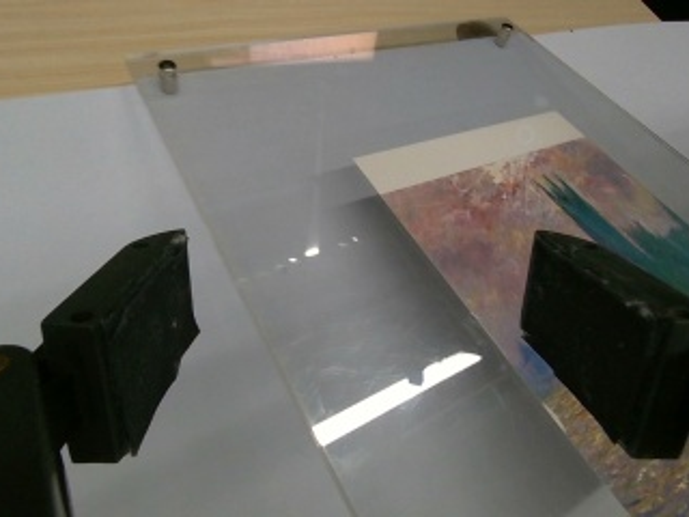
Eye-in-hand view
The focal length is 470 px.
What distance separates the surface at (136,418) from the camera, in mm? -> 74 mm
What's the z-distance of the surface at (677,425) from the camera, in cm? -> 7.5 cm
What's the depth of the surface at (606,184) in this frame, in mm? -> 223 mm
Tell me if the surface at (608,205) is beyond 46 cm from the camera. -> no
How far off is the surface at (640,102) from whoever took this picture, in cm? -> 34.1 cm
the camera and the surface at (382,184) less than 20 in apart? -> yes
